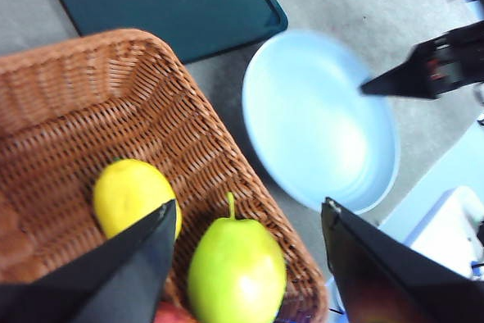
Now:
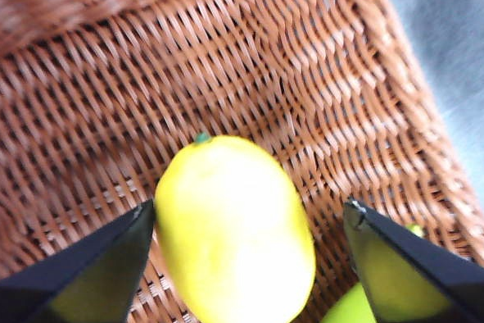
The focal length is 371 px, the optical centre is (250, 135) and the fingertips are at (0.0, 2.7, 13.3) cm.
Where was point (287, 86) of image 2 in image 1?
[165, 143]
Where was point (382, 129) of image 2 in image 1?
[212, 155]
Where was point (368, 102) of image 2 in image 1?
[204, 143]
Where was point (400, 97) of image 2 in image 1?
[216, 137]
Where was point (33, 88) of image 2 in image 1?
[29, 149]
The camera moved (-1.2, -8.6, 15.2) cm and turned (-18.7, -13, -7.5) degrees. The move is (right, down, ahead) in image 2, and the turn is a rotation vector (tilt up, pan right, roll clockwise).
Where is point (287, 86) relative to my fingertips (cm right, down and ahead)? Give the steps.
In image 1: (165, 143)
Lens distortion: small
Corrected for the turn = (165, 143) rotated by (18.7, 13, 7.5) degrees = (257, 13)
Shift in y = 13 − 86 = -73 px
Pixels from centre = 13 − 135 = -122 px
Depth = (focal length × move down − pixels from centre × move ahead) / shift = (371 × (-8.6) − (-122) × 15.2) / (-73) = (-3190.6 − (-1854.4)) / (-73) = -1336.2 / (-73) = 18.3 cm
Right of the camera = (x − centre x) × depth / focal length = (287 − 250) × 18.3 / 371 = 1.8 cm
Down from the camera = (y − centre y) × depth / focal length = (86 − 135) × 18.3 / 371 = -2.4 cm
From the fingertips = (right, down, depth) − fingertips = (1.8, -2.4, 18.3) − (0.0, 2.7, 13.3) = (1.8, -5.1, 5.0) cm
Is that point where the fingertips would close? no
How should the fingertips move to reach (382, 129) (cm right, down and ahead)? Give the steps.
In image 1: (212, 155)
Lens distortion: small
Corrected for the turn = (212, 155) rotated by (18.7, 13, 7.5) degrees = (303, 31)
Shift in y = 31 − 129 = -98 px
Pixels from centre = 31 − 135 = -104 px
Depth = (focal length × move down − pixels from centre × move ahead) / shift = (371 × (-8.6) − (-104) × 15.2) / (-98) = (-3190.6 − (-1580.8)) / (-98) = -1609.8 / (-98) = 16.4 cm
Right of the camera = (x − centre x) × depth / focal length = (382 − 250) × 16.4 / 371 = 5.8 cm
Down from the camera = (y − centre y) × depth / focal length = (129 − 135) × 16.4 / 371 = -0.3 cm
From the fingertips = (right, down, depth) − fingertips = (5.8, -0.3, 16.4) − (0.0, 2.7, 13.3) = (5.8, -3.0, 3.1) cm
Is that point where the fingertips would close? no
